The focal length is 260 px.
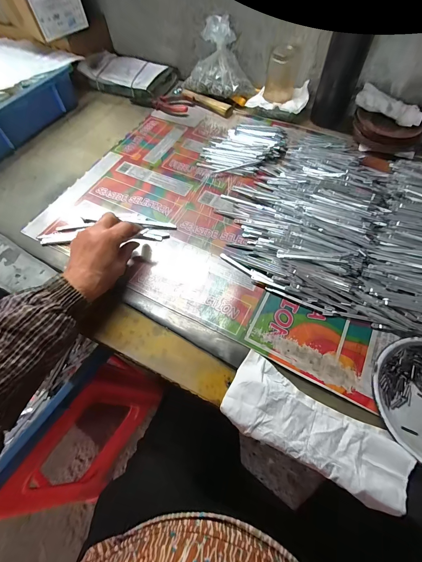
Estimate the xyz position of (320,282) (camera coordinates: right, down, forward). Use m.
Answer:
(0.145, 0.002, 0.343)

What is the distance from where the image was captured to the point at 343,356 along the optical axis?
310mm

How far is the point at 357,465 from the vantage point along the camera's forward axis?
0.817ft

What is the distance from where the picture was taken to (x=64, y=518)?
2.521 feet

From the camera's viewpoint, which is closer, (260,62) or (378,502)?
(378,502)

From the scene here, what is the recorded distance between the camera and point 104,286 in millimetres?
329

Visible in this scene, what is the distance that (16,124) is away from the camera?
0.512 m

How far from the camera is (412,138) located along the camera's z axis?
0.469m

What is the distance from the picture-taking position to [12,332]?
26.7cm

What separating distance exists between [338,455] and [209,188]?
41.2 centimetres

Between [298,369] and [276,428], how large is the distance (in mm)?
70

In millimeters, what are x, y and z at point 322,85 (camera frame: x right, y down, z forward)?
(210, -369, 491)

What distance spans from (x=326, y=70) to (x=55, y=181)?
0.540m

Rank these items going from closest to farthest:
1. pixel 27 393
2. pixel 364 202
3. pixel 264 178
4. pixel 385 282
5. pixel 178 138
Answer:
pixel 27 393 < pixel 385 282 < pixel 364 202 < pixel 264 178 < pixel 178 138

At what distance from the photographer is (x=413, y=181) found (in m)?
0.415

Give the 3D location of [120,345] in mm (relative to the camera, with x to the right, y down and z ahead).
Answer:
(-113, 80, 323)

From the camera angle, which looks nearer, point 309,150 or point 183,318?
point 183,318

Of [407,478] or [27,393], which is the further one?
[27,393]

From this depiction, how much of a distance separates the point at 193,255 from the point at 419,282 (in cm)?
29.8

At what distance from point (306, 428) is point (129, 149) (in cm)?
55.2

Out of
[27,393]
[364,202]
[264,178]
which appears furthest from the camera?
[264,178]

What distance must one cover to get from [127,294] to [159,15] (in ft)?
2.095

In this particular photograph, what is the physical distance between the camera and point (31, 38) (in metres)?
0.582
